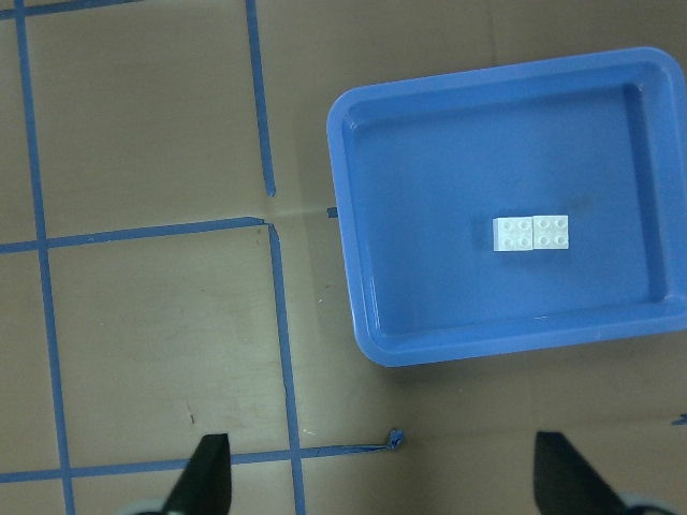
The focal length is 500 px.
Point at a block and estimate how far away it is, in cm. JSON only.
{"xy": [511, 231], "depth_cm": 47.5}
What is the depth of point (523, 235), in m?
0.475
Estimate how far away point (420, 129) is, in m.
0.497
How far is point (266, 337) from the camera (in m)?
0.506
